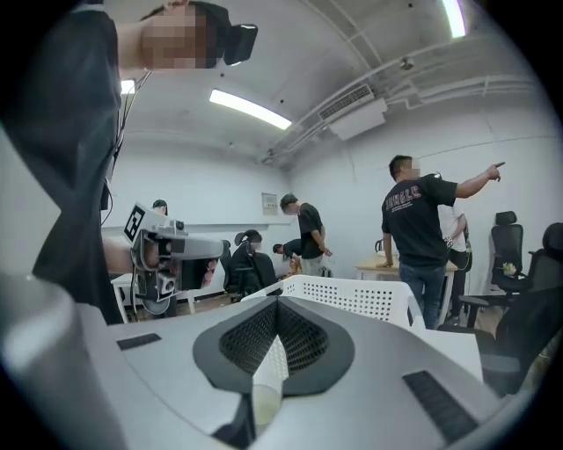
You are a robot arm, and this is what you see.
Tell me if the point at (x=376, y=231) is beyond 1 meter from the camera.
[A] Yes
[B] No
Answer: A
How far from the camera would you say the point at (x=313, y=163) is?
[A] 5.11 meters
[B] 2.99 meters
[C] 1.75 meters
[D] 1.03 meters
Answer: B
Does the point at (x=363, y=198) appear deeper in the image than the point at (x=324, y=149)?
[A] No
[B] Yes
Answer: A
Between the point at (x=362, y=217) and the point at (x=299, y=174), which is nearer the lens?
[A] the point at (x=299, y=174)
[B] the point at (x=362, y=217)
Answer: B
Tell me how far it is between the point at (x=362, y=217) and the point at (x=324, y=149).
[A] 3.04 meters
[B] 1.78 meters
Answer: B
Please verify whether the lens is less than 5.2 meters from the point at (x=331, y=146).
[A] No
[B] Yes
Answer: B
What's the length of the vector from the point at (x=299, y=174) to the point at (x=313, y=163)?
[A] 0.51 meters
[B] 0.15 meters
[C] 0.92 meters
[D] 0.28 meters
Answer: A
